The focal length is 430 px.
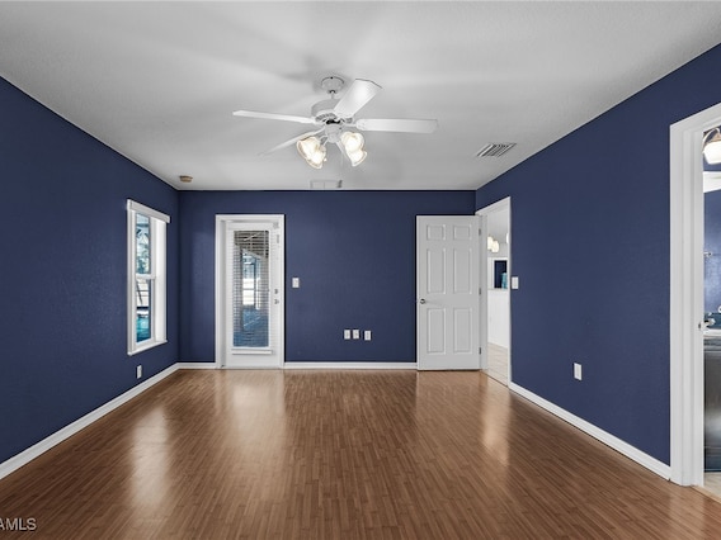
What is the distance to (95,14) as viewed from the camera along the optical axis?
2065 millimetres

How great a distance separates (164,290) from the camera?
5.56 metres

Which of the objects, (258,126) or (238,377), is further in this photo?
(238,377)

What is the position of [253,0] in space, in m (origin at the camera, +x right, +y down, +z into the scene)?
(-0.48, -1.22, 1.96)

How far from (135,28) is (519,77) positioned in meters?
2.21

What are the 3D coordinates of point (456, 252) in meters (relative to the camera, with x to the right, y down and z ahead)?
(1.34, -0.24, 6.09)

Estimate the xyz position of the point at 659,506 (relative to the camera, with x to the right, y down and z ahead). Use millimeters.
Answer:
(1630, 1291, 2391)

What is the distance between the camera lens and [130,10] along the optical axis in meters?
2.03

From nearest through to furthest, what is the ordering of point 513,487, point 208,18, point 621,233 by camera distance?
point 208,18 → point 513,487 → point 621,233

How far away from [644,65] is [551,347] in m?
2.49

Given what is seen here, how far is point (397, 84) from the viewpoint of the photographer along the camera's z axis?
2.80m

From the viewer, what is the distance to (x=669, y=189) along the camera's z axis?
107 inches

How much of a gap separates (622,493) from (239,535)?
2144mm

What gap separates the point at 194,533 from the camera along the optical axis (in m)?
2.11

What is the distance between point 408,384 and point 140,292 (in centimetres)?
356

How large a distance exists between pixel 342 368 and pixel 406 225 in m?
2.21

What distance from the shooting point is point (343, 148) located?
302cm

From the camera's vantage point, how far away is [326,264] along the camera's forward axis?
20.1 ft

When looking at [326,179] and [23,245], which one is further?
[326,179]

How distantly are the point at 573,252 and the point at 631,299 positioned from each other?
0.82 m

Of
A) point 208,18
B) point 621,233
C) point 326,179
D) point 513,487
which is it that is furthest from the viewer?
point 326,179

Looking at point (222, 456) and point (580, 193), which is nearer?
point (222, 456)

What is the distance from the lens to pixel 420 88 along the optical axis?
2864mm
